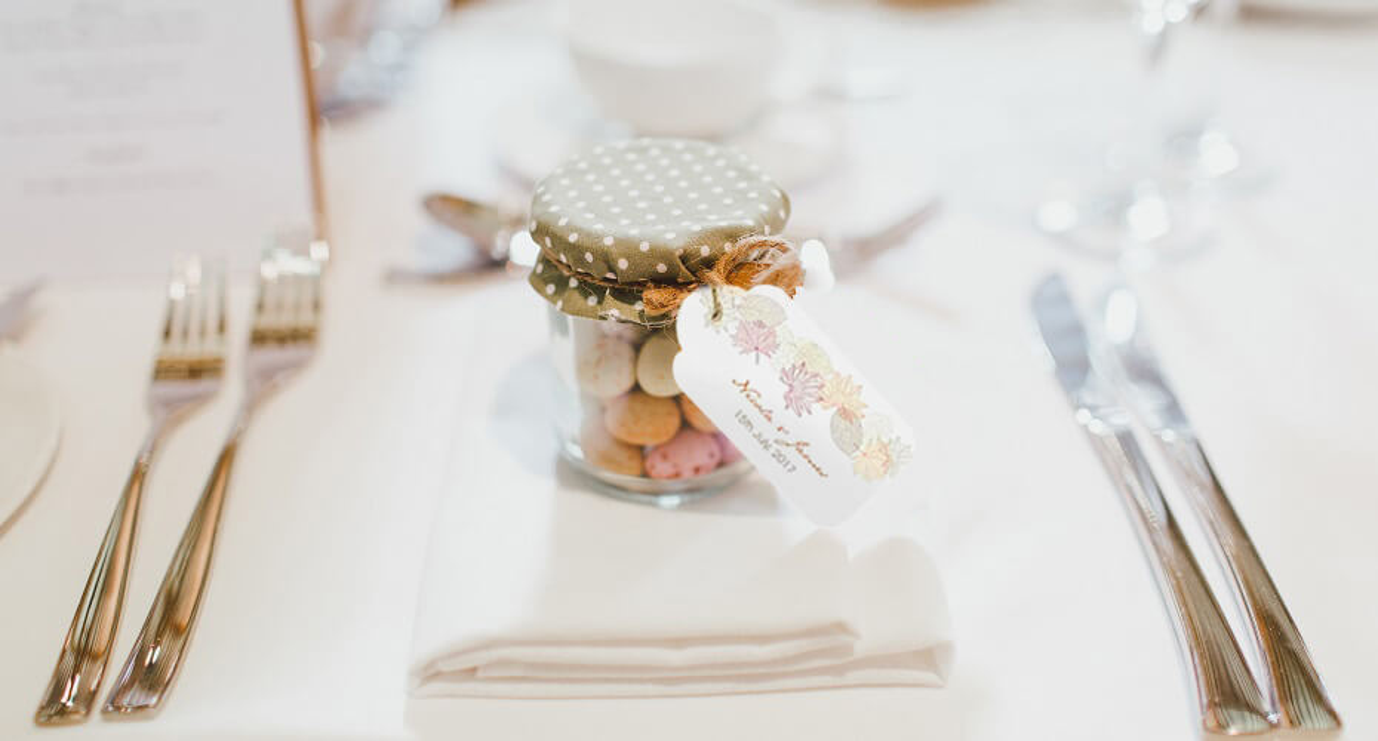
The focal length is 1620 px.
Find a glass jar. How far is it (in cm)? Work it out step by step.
Pixel: (631, 303)
Endpoints: (628, 498), (649, 140)
Apparent size = √((649 - 628)² + (498 - 140)²) = 359 px
Actual size ≈ 10.7 cm
Depth = focal length · actual size / apparent size = 1620 · 10.7 / 359 = 48.3 cm
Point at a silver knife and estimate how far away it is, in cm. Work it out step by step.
Pixel: (1221, 517)
Endpoints: (1106, 295), (1319, 726)
Apparent size = √((1319 - 1106)² + (726 - 295)²) = 481 px
Actual size ≈ 15.2 cm
Depth = focal length · actual size / apparent size = 1620 · 15.2 / 481 = 51.2 cm
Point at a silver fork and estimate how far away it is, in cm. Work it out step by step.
Pixel: (196, 543)
Endpoints: (134, 712), (303, 254)
Apparent size = √((303 - 134)² + (712 - 254)²) = 488 px
Actual size ≈ 15.8 cm
Depth = focal length · actual size / apparent size = 1620 · 15.8 / 488 = 52.5 cm
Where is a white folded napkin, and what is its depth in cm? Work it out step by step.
Pixel: (643, 577)
Endpoints: (434, 523), (950, 652)
Apparent size = √((950 - 434)² + (652 - 523)²) = 532 px
Actual size ≈ 15.4 cm
Depth = focal length · actual size / apparent size = 1620 · 15.4 / 532 = 46.9 cm
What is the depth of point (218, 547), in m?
0.511
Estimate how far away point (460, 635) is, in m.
0.455
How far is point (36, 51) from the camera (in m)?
0.603
